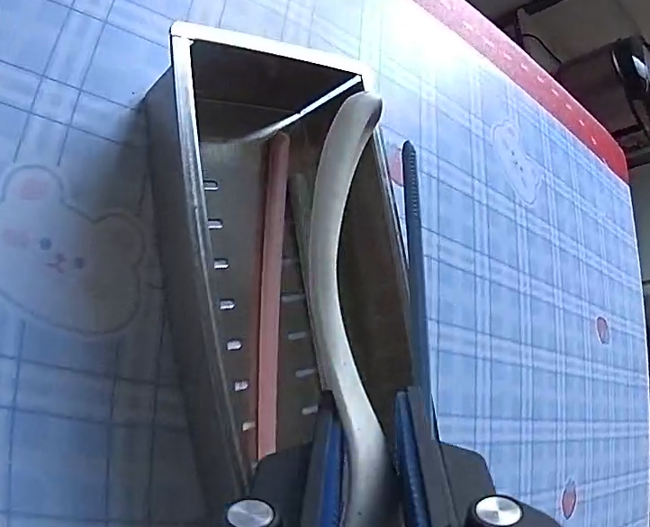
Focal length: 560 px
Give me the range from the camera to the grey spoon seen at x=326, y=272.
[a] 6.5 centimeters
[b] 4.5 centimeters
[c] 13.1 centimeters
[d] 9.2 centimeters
c
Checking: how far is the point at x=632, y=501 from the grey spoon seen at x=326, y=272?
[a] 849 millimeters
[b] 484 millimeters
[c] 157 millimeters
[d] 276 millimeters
b
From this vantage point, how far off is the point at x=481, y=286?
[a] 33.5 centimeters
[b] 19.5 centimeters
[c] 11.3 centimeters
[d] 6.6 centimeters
a
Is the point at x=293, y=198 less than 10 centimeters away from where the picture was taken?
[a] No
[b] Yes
a
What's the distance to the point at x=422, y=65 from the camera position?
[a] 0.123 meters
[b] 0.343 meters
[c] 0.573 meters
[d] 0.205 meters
b
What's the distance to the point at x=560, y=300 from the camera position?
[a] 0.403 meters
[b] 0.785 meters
a
